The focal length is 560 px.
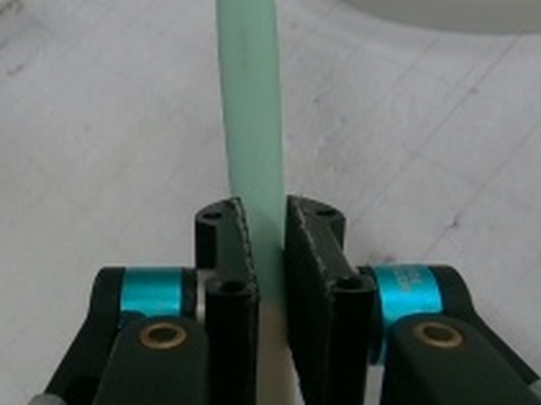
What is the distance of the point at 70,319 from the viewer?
158mm

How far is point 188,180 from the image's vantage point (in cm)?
17.2

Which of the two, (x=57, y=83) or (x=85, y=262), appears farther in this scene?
(x=57, y=83)

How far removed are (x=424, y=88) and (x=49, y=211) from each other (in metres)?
0.13

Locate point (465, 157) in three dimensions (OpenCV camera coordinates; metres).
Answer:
(0.048, -0.011, 0.146)

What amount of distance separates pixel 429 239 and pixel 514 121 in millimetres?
38

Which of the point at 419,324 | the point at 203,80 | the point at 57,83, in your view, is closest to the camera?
the point at 419,324

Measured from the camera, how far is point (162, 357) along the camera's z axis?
0.06 meters

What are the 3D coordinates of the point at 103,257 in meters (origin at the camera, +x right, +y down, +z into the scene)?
(-0.051, 0.017, 0.167)

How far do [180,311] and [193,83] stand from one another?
133mm

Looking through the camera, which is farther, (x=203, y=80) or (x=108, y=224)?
(x=203, y=80)

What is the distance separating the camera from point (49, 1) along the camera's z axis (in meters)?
0.26

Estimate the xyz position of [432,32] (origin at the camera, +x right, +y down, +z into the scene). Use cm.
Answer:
(4.7, -5.0, 17.1)

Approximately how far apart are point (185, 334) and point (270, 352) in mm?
27

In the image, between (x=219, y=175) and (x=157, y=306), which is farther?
(x=219, y=175)

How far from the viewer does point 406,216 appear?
142 mm

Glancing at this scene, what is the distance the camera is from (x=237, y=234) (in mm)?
86

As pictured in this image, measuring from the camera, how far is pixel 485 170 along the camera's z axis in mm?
142

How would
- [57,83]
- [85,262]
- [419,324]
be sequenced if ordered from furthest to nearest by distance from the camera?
[57,83] > [85,262] > [419,324]

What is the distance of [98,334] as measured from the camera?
73mm

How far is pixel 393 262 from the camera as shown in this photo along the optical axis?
13.7cm

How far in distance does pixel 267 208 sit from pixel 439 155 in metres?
0.07

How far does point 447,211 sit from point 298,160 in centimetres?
4.4
